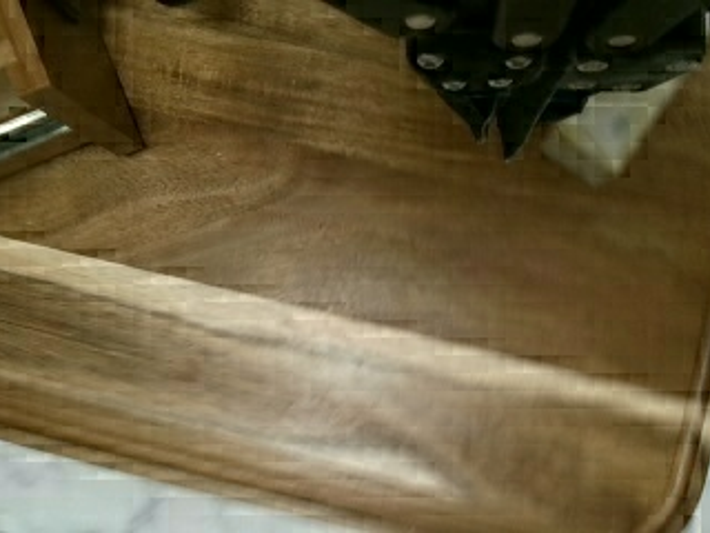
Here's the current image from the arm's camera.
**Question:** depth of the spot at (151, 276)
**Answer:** 31.8 centimetres.

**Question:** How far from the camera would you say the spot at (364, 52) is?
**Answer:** 32.2 centimetres.

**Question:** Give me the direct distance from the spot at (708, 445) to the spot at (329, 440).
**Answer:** 16.8 centimetres.

